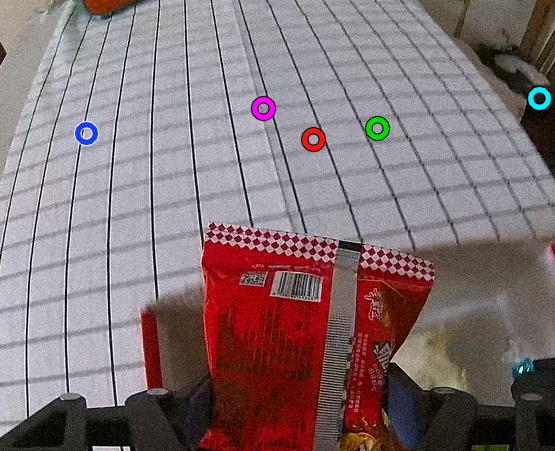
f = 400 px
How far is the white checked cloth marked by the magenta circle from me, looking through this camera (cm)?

The camera is 46.2 centimeters from the white checked cloth marked by the magenta circle.

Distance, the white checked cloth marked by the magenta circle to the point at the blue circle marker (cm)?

Close to 22.5 centimeters.

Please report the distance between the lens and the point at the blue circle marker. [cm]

I'd say 46.0 centimeters.

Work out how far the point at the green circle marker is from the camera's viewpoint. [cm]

Somewhere near 44.0 centimeters.

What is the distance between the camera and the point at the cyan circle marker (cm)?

That's 88.0 centimeters.

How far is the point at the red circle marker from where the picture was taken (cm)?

It's 43.1 centimeters away.

